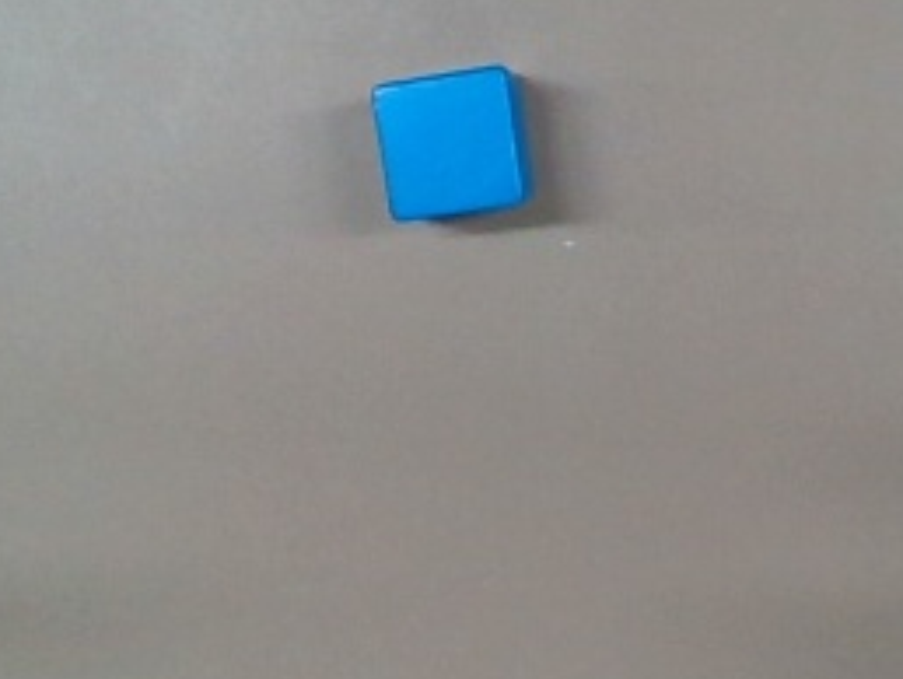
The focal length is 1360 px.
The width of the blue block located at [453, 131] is 51mm.
